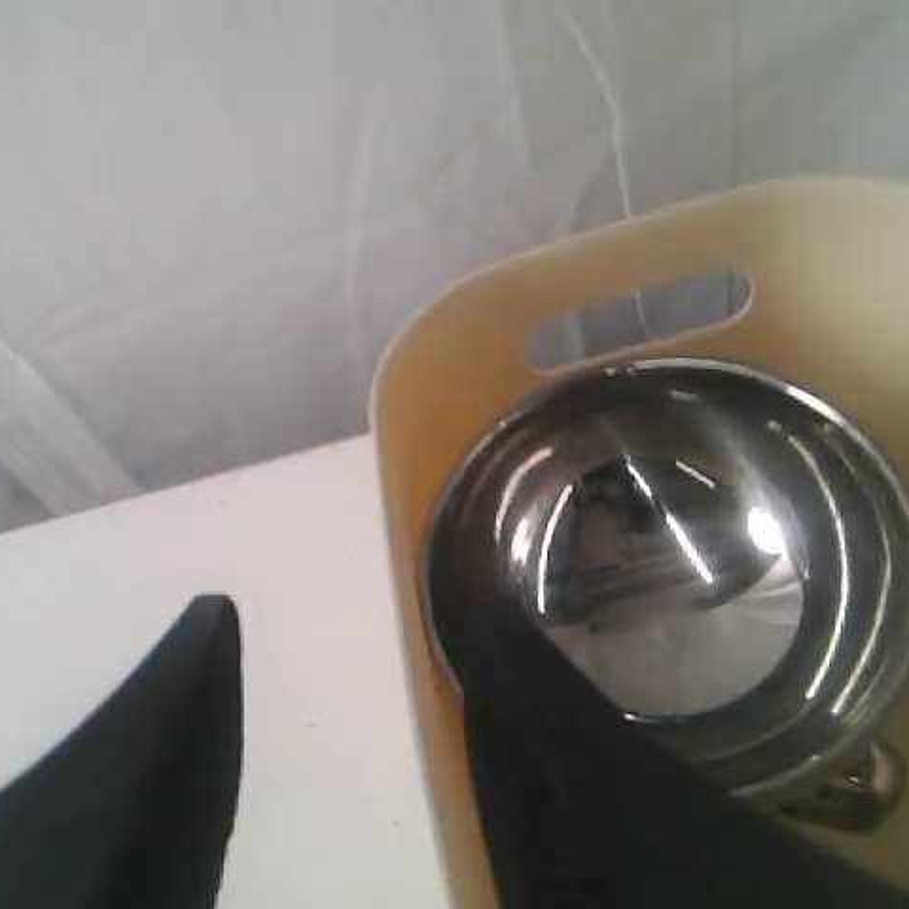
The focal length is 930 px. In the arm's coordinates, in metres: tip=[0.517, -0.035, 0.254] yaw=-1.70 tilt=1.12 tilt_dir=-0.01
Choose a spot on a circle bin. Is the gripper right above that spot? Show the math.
Circle bin: at (845, 256)
Where the gripper would land: (463, 884)
Error right in the picture ≈ 0.132 m
Error up in the picture ≈ 0.171 m
Picture right, in the arm's axes = (cos(yaw), sin(yaw)) = (cos(-1.70), sin(-1.70)) = (-0.129, -0.992)
Picture up, in the arm's axes = (-sin(yaw), cos(yaw)) = (0.992, -0.129)
Move = error right × picture right + error up × picture up = 0.132 × (-0.129, -0.992) + 0.171 × (0.992, -0.129) = (0.153, -0.153) m
Target = tip + move = (0.517, -0.035) + (0.153, -0.153) = (0.670, -0.188) m
Length of the move = √(0.153² + (-0.153)²) = 0.216 m
Lined up (within 0.02 m)? 0.216 ≥ 0.02, so no
